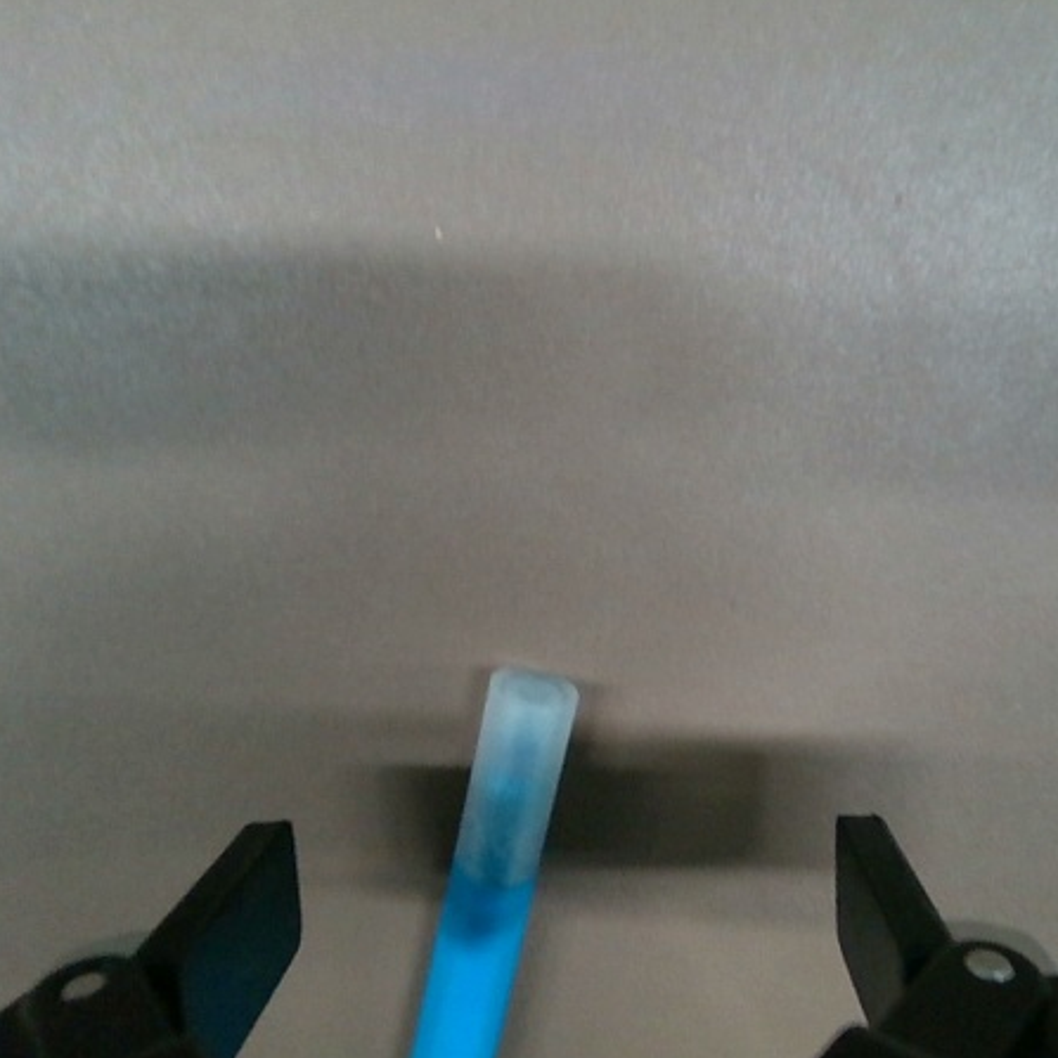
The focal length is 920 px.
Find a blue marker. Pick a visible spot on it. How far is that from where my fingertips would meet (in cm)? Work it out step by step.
Where the fingertips would meet: at (567, 834), depth ≈ 16.4 cm
Blue marker: at (531, 708), depth ≈ 15.7 cm
Forward = object depth − fingertip depth = 15.7 − 16.4 = -0.7 cm
Right of the fingertips ≈ -0.6 cm
Down from the fingertips ≈ -2.4 cm
Total distance = √(forward² + right² + down²) = √((-0.7)² + (-0.6)² + (-2.4)²) = 2.6 cm
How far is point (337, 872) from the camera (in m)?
0.168
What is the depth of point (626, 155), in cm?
14.1
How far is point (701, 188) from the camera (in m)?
0.142
